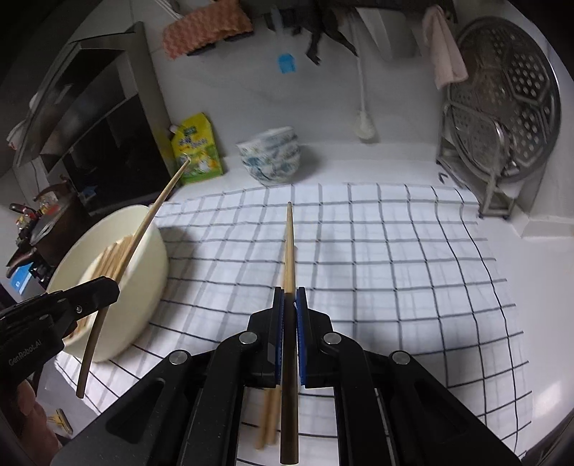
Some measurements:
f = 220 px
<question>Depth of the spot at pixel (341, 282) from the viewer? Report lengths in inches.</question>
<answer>9.6 in</answer>
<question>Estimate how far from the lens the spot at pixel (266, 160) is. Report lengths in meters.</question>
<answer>0.370 m</answer>
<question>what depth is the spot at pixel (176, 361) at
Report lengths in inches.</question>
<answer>2.4 in</answer>
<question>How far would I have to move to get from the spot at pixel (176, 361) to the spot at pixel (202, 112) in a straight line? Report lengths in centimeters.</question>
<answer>55.7 cm</answer>
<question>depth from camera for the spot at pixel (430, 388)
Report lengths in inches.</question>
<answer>1.9 in</answer>
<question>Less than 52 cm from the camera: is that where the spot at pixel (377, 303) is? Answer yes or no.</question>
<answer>Yes</answer>
